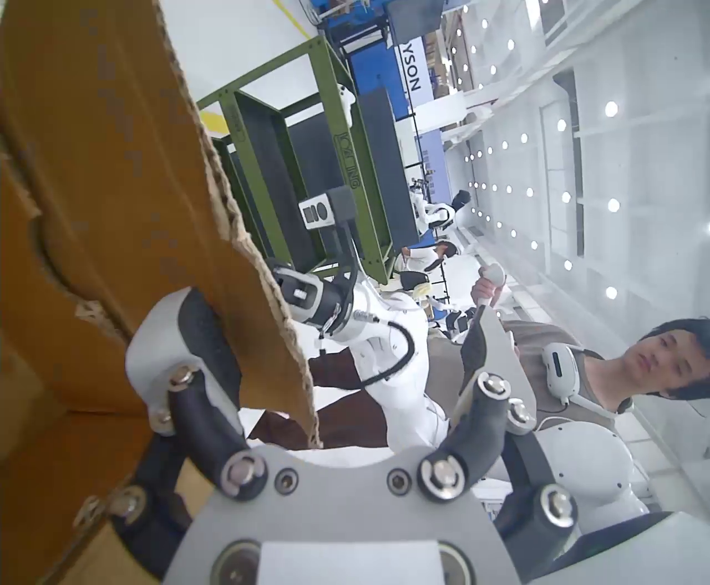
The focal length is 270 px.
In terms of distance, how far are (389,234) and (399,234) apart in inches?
4.39

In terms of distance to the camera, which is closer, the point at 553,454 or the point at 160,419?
the point at 160,419

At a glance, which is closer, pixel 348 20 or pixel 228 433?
pixel 228 433

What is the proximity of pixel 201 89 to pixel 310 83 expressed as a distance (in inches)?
87.51

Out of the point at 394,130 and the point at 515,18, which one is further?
the point at 515,18

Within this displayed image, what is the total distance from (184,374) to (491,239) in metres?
7.596

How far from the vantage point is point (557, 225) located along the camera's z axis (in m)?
5.009

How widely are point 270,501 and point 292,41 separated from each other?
3616mm

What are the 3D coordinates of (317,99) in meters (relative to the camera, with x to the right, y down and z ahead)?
(-0.104, -0.759, 0.993)

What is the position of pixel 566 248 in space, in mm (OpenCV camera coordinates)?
(4290, -929, 4926)

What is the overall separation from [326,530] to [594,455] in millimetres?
498

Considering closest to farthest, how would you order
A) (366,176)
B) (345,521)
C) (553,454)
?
1. (345,521)
2. (553,454)
3. (366,176)

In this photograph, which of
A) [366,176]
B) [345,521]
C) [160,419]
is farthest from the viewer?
[366,176]

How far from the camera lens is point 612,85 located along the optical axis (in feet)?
10.582

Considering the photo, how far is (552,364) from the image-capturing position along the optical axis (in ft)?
2.228

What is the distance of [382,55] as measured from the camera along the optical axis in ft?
12.809

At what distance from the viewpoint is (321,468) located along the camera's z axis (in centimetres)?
6.1

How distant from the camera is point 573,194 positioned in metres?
4.471

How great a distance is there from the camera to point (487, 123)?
19.399 ft

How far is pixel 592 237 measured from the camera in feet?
14.032

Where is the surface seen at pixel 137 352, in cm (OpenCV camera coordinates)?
(-6.8, 1.8, 8.4)

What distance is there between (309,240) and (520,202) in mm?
6565

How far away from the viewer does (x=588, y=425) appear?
0.379 meters
